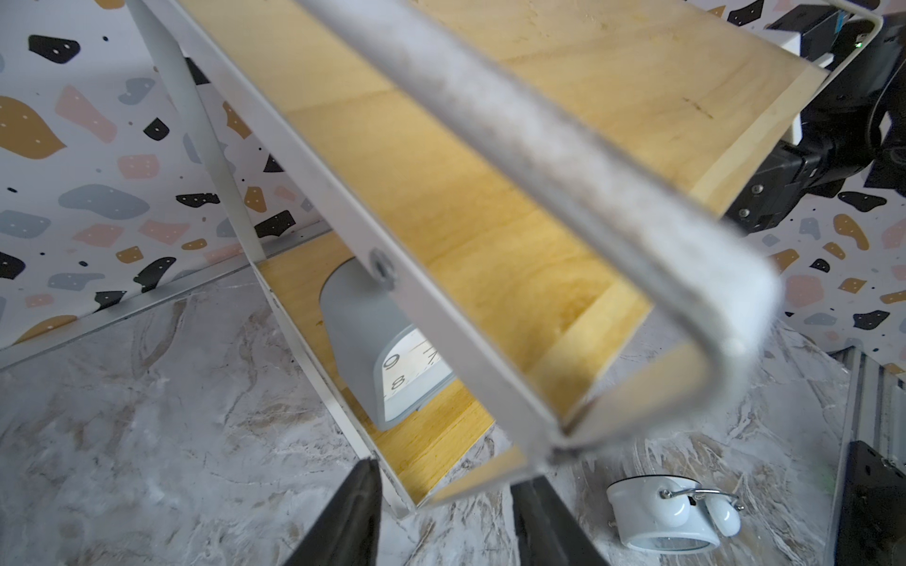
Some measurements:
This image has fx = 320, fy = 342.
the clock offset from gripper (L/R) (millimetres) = left 25
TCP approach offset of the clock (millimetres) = 54
